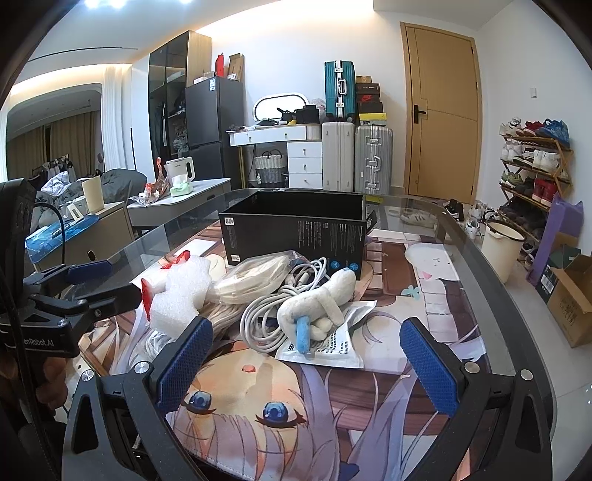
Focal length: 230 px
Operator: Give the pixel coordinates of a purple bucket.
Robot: No purple bucket in view, so I can't say.
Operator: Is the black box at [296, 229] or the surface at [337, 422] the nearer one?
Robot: The surface at [337, 422] is the nearer one.
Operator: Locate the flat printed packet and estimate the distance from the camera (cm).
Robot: [333, 352], 16cm
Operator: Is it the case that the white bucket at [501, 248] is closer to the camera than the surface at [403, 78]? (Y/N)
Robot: Y
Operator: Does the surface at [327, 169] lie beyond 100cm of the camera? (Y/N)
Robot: Y
